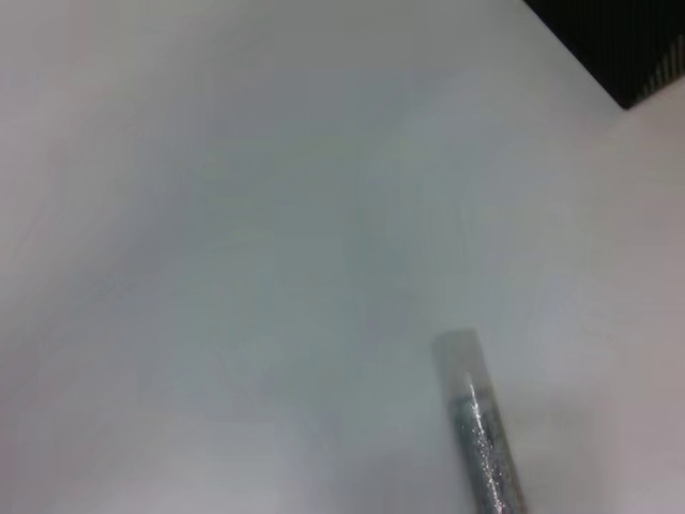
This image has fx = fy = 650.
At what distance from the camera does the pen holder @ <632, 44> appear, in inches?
8.5 inches

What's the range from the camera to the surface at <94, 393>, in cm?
21.9 centimeters

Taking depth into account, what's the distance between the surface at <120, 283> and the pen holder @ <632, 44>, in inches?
7.6 inches

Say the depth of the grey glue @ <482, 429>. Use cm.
20.8 centimeters

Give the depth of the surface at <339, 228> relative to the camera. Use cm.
23.3 centimeters

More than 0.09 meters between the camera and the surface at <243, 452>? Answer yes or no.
yes

